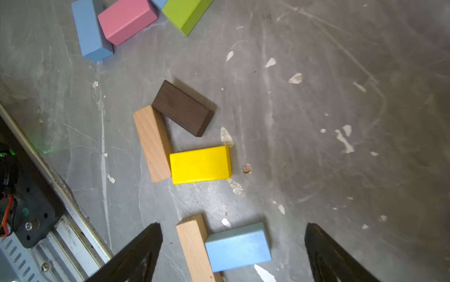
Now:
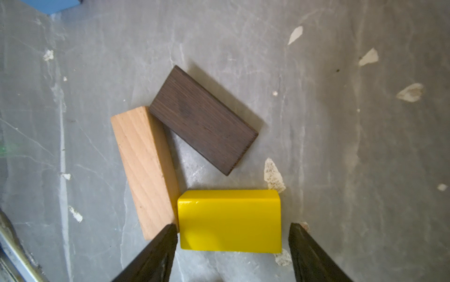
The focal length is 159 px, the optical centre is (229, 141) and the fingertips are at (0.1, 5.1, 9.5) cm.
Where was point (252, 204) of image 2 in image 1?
[210, 151]
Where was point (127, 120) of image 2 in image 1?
[141, 113]
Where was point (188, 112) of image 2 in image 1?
[173, 103]
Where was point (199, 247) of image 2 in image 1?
[183, 181]
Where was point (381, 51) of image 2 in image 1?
[276, 58]
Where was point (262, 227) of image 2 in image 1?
[217, 163]
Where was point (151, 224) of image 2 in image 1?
[156, 173]
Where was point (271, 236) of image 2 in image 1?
[222, 168]
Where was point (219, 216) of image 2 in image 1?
[193, 160]
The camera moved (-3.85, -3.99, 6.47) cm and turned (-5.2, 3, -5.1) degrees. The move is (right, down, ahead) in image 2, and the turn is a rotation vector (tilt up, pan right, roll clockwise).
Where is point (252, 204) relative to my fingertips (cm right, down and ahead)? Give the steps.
In image 1: (210, 151)
Lens distortion: small
Corrected for the turn = (210, 151) rotated by (5.2, -3, 5.1) degrees = (201, 134)
Disparity in y = 134 - 204 = -70 px
Pixels from centre = 134 - 141 = -7 px
Depth = (focal length * move down - pixels from centre * move ahead) / disparity = (159 * (-3.99) - (-7) * 6.47) / (-70) = (-634.41 - (-45.29)) / (-70) = -589.12 / (-70) = 8.4 cm
Right of the camera ≈ 1.2 cm
Down from the camera ≈ 3.1 cm
Offset = (right, down, depth) - fingertips = (1.2, 3.1, 8.4) - (0.1, 5.1, 9.5) = (1.1, -2.0, -1.1) cm
Between the fingers? no
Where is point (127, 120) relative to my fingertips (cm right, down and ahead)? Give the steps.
In image 1: (141, 113)
Lens distortion: small
Corrected for the turn = (141, 113) rotated by (5.2, -3, 5.1) degrees = (131, 88)
Disparity in y = 88 - 120 = -32 px
Pixels from centre = 88 - 141 = -53 px
Depth = (focal length * move down - pixels from centre * move ahead) / disparity = (159 * (-3.99) - (-53) * 6.47) / (-32) = (-634.41 - (-342.91)) / (-32) = -291.5 / (-32) = 9.1 cm
Right of the camera = (x - centre x) * depth / focal length = (127 - 229) * 9.1 / 159 = -5.8 cm
Down from the camera = (y - centre y) * depth / focal length = (120 - 141) * 9.1 / 159 = -1.2 cm
Offset = (right, down, depth) - fingertips = (-5.8, -1.2, 9.1) - (0.1, 5.1, 9.5) = (-5.9, -6.3, -0.4) cm
Between the fingers? no
